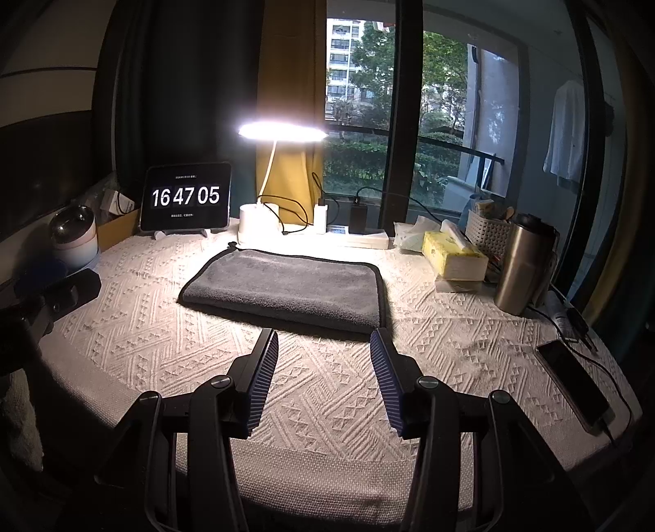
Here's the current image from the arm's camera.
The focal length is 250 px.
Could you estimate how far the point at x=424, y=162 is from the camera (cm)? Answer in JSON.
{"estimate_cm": 239}
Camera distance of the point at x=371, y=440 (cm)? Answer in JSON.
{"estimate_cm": 18}
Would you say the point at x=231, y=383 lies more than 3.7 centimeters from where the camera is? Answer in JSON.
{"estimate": true}
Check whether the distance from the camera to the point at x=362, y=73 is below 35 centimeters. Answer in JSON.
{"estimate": false}
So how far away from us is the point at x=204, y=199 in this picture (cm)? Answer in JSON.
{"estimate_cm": 58}
